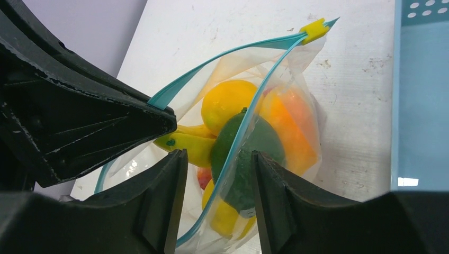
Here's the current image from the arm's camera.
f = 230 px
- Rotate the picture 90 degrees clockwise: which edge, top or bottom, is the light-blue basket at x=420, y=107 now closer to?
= bottom
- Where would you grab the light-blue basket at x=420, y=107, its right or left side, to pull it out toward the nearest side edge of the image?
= right
